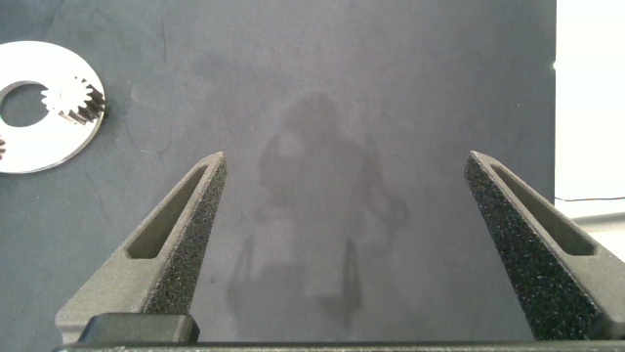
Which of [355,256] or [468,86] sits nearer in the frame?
[355,256]

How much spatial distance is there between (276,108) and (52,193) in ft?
0.77

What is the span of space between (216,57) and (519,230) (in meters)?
0.35

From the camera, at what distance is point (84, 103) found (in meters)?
0.29

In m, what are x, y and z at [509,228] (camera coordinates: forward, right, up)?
(0.096, 0.059, -0.016)

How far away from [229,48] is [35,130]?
0.21 meters

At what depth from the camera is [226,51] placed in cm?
35.9

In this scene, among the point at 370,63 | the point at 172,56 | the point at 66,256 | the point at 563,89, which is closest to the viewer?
the point at 66,256

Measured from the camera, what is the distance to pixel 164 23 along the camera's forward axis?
1.168 feet

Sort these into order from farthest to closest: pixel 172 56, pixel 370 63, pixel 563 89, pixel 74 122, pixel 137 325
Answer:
pixel 563 89, pixel 370 63, pixel 172 56, pixel 74 122, pixel 137 325

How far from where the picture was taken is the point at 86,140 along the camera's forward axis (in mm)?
311

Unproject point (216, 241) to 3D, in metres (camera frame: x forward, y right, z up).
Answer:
(0.313, -0.099, -0.064)

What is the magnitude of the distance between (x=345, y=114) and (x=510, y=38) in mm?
263

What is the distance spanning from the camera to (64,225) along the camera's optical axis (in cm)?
29.6

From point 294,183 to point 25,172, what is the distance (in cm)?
25.6

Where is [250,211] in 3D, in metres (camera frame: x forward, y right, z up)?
(0.323, -0.068, -0.036)

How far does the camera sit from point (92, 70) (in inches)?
12.87

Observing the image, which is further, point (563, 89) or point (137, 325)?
point (563, 89)

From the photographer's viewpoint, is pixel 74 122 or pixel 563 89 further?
pixel 563 89

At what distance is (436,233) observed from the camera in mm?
347

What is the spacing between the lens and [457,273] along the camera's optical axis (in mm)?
341

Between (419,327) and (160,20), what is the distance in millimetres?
436

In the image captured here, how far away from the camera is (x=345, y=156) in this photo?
0.35 metres
